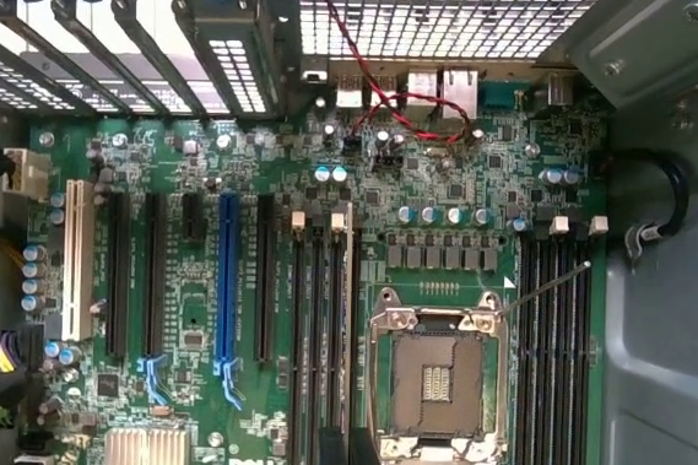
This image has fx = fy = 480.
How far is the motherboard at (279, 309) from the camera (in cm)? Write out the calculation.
Physical size ≈ 31.9 cm
Opposite edges: (30, 319), (604, 297)
Size in the image = sqrt((604 - 30)^2 + (319 - 297)^2) = 574 px
Distance from the camera = focal length * physical size / size in the image = 480 * 31.9 / 574 = 26.7 cm
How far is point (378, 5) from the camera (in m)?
0.183
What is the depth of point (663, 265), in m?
0.227
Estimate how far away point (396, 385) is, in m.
0.265
